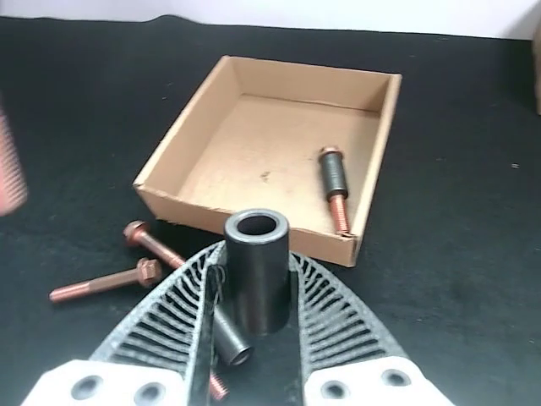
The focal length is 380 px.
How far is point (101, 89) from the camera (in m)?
0.412
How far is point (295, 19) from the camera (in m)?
0.412
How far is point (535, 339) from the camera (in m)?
0.214
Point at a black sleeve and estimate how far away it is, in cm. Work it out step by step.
Pixel: (255, 283)
Edge pixels: (256, 208), (256, 336)
Apparent span = 336 - 208 = 128 px
Actual span ≈ 4.1 cm
Depth = focal length × actual span / apparent span = 380 × 4.1 / 128 = 12.2 cm
